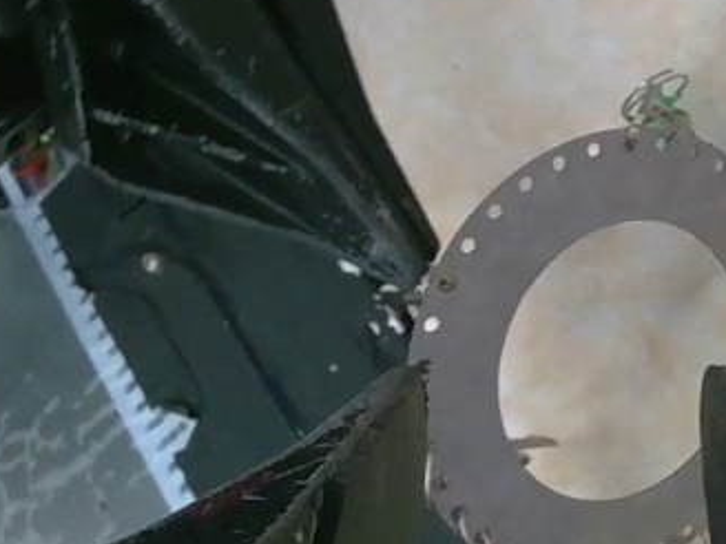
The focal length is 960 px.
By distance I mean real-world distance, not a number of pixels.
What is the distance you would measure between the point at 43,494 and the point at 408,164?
220 millimetres

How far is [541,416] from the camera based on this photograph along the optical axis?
13.71 inches

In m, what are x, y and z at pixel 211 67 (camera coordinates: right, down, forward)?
(-0.027, -0.038, 0.190)

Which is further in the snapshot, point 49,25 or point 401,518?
point 49,25

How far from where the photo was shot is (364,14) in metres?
0.432

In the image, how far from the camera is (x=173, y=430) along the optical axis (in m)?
0.433

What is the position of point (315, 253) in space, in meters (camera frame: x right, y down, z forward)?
(-0.018, -0.008, 0.417)

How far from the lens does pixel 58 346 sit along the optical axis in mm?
480

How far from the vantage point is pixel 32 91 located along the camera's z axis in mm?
220

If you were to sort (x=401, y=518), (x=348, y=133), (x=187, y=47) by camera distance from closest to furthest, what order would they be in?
(x=401, y=518) < (x=187, y=47) < (x=348, y=133)

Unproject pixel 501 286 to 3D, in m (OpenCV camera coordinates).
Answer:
(0.033, 0.003, 0.227)

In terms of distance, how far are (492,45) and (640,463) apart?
180 mm

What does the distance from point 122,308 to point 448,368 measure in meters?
0.269

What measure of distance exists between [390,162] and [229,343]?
0.732ft

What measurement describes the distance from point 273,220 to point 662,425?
16.6 cm

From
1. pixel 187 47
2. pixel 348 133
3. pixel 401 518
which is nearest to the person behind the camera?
pixel 401 518

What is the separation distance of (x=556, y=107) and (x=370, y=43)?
9.7 centimetres

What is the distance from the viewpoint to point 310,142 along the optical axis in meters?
0.204

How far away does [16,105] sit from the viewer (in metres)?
0.222

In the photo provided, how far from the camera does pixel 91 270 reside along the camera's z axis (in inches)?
18.79

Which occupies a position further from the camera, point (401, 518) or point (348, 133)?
point (348, 133)

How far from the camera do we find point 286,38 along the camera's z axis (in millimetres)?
201
